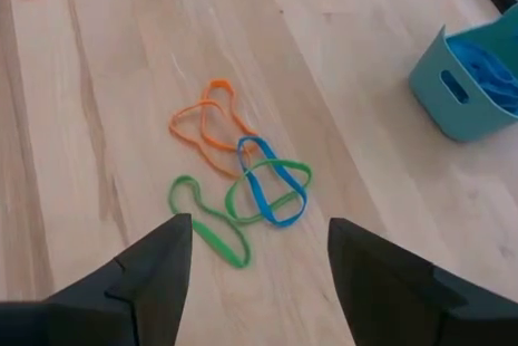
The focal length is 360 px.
Is the corner teal basket at x=469, y=116 located at the right of the gripper, in this picture? True or false? -> true
Depth of the corner teal basket at x=469, y=116 from the viewer? -> 300 mm, roughly.
